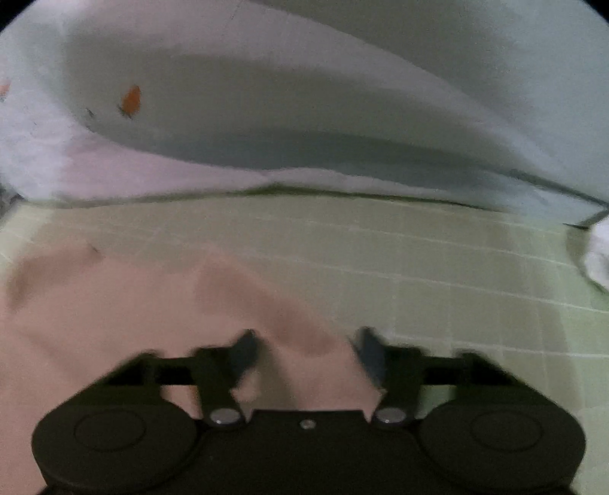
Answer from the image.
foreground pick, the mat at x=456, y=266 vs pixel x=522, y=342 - pixel x=522, y=342
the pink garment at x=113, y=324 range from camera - 15.8 centimetres
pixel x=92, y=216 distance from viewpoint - 25.9 centimetres
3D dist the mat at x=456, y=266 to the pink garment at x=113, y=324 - 25.2 centimetres
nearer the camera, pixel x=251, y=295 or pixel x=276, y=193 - pixel x=251, y=295
